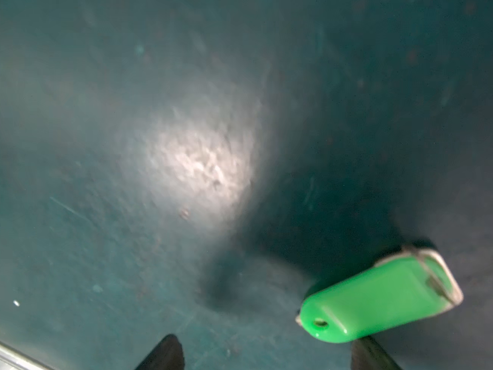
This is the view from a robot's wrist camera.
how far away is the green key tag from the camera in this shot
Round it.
0.08m
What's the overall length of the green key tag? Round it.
0.05m
